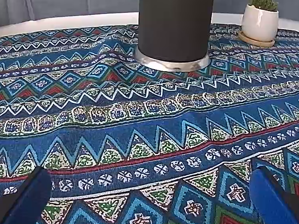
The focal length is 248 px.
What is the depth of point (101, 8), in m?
0.583
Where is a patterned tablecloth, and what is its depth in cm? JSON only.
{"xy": [111, 127], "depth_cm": 22.8}
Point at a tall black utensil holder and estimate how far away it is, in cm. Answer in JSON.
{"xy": [176, 4], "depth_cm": 29.6}
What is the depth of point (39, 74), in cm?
31.5
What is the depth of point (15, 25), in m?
0.547
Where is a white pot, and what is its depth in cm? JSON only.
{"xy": [259, 23], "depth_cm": 44.7}
